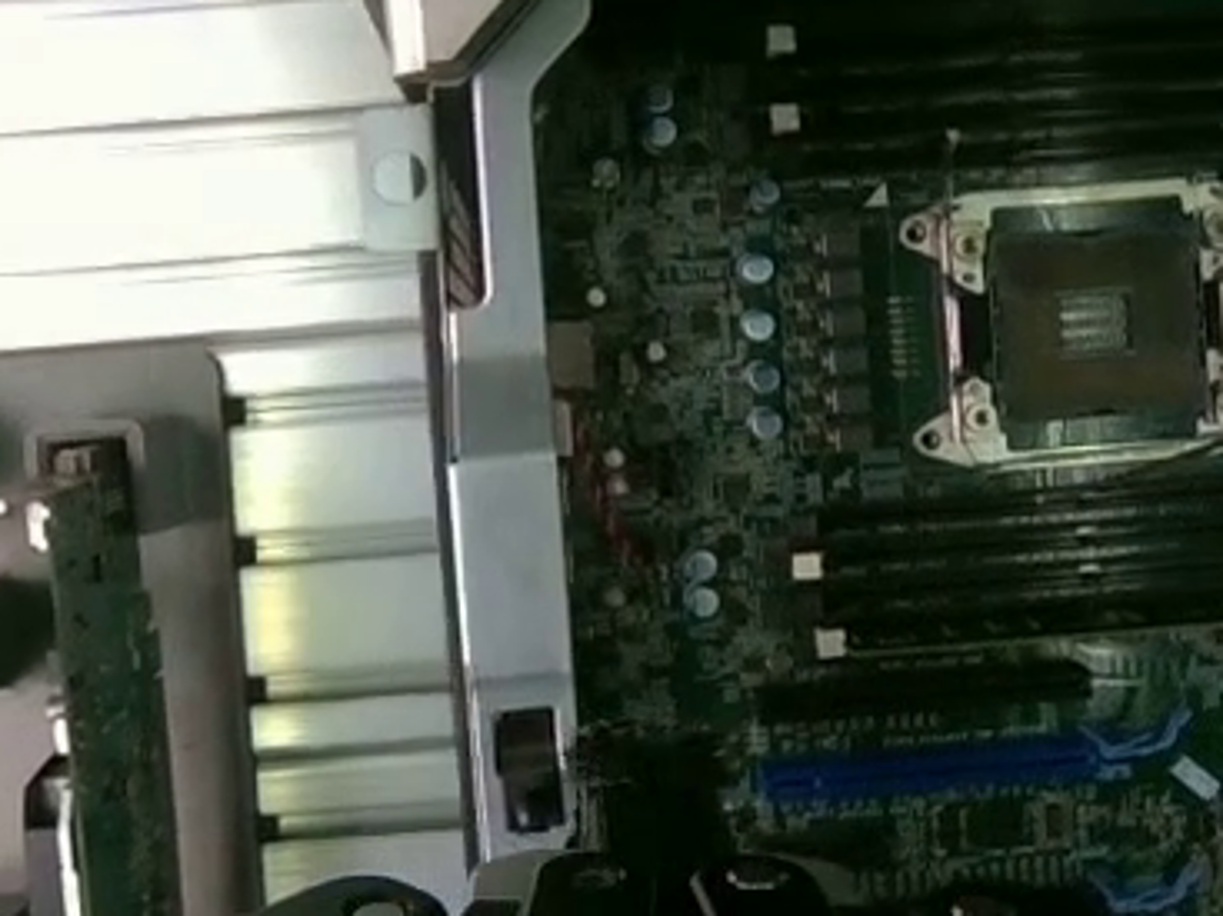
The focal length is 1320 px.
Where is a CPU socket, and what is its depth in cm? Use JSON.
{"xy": [1084, 314], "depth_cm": 35.3}
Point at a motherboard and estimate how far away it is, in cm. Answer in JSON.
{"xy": [1084, 408], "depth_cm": 35.4}
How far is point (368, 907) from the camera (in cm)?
10.3
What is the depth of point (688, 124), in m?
0.352
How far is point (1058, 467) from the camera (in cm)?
35.4
